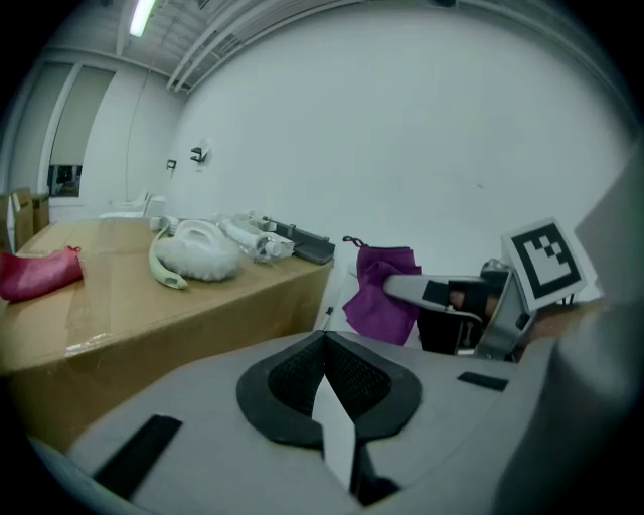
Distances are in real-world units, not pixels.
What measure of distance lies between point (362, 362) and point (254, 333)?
27.3 centimetres

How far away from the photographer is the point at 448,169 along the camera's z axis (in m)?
0.361

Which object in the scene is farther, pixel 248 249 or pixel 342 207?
pixel 342 207

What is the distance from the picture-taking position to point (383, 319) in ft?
0.548

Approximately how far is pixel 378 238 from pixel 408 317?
36.3 cm

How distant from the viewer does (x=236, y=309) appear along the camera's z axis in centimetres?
20.4

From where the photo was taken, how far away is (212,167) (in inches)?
35.02

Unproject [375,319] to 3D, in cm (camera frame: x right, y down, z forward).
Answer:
(6.6, 7.7, 17.2)

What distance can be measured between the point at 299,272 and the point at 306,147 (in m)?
0.538

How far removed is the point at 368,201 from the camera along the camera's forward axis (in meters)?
0.486

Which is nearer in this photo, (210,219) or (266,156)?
(210,219)

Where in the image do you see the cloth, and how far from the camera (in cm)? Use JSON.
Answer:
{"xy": [381, 292], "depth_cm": 17.5}

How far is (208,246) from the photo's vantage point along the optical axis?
219 mm

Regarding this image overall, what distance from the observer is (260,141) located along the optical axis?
674 mm

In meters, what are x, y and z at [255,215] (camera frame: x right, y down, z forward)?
(-0.307, -0.188, 0.658)

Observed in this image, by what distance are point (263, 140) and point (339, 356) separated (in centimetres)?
95.1

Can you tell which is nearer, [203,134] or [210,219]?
[210,219]

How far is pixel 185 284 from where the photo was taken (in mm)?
177
